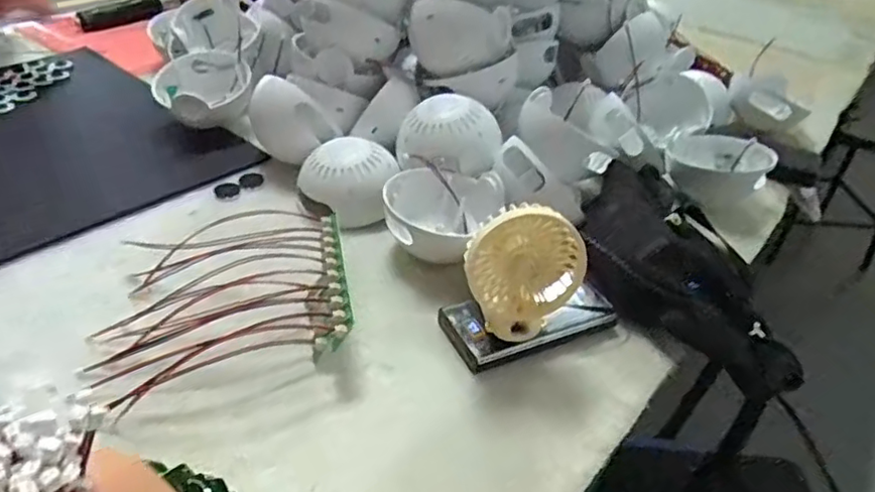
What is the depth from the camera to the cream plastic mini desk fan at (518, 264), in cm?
46.4
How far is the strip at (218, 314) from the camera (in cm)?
51.8
